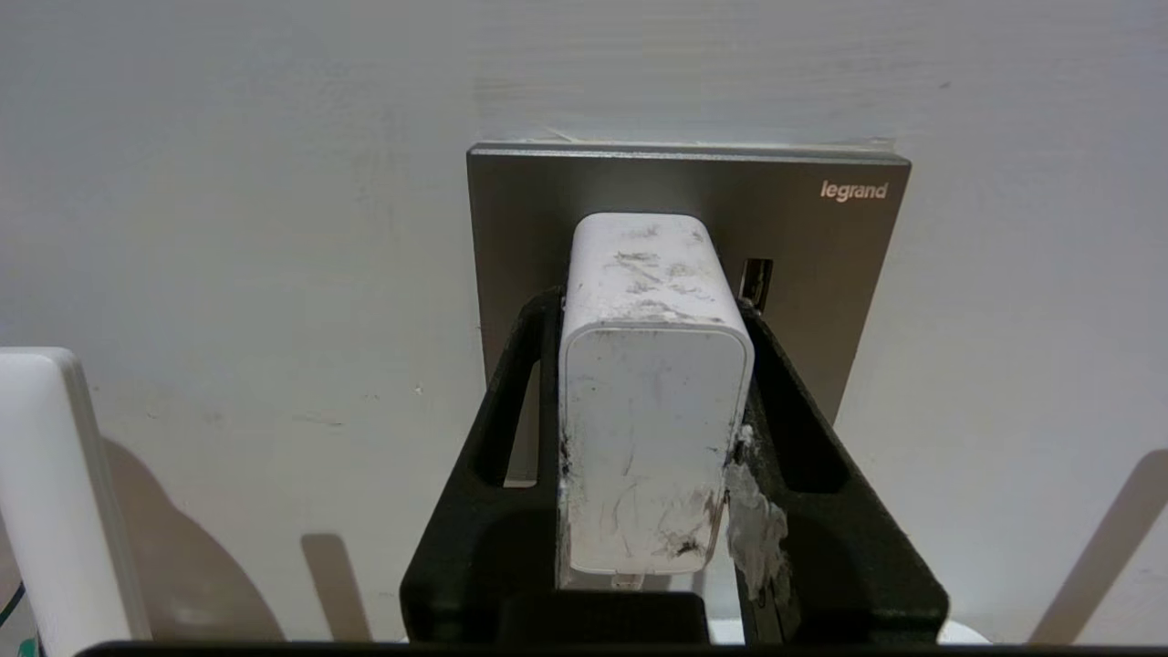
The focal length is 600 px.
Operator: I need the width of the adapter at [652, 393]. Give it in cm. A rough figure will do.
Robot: 3cm
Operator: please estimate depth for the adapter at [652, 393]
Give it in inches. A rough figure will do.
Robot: 4in
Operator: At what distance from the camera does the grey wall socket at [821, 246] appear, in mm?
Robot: 129mm
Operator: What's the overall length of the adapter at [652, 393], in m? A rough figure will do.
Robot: 0.07m
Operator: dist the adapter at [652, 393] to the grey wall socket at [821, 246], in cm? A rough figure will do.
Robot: 6cm
